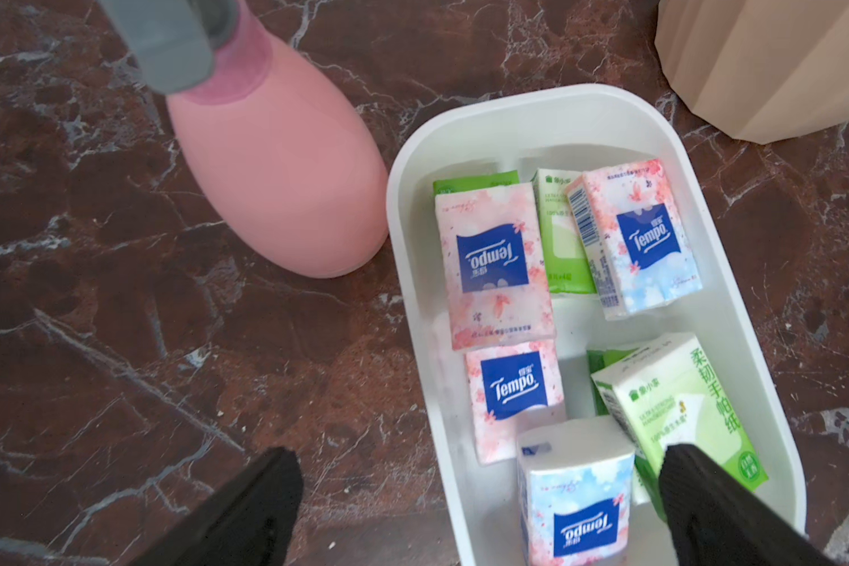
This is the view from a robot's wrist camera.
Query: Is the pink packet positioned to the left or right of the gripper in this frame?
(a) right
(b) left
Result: a
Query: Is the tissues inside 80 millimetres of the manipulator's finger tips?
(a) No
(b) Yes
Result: a
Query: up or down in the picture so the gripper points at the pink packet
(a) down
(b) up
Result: a
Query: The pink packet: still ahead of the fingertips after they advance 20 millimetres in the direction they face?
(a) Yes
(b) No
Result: a
